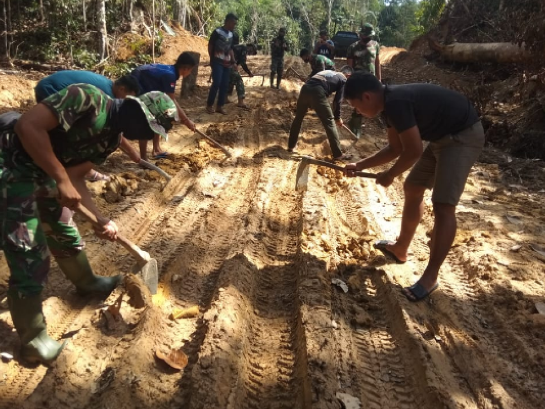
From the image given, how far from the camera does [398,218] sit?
197 inches

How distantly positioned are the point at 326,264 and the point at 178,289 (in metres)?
1.25

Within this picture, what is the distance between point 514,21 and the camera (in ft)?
37.5

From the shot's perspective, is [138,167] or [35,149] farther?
[138,167]

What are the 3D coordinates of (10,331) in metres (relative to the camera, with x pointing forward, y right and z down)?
(2.97, -1.71, 0.83)

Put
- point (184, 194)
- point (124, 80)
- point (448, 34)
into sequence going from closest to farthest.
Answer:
point (124, 80)
point (184, 194)
point (448, 34)

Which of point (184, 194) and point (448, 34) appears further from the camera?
point (448, 34)

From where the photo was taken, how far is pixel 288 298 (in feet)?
11.4

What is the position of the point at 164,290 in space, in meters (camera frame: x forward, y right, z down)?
(3.56, -0.86, 0.68)

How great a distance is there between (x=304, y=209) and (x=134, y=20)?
574 inches

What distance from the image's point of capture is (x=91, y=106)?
250 cm

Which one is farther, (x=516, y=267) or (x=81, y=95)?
(x=516, y=267)

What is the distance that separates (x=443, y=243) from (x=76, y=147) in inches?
104

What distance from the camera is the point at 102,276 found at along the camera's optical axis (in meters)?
3.66

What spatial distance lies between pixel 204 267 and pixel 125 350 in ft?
3.84

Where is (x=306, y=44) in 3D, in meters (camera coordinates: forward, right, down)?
(40.36, 3.13, -14.55)

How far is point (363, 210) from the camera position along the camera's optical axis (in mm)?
5151

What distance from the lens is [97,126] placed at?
2.58 m

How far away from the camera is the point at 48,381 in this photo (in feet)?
8.37

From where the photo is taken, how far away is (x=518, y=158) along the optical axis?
277 inches

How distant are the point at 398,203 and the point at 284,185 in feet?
4.87

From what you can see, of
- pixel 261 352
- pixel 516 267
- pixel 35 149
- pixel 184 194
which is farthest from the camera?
pixel 184 194

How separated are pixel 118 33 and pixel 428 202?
13650 millimetres
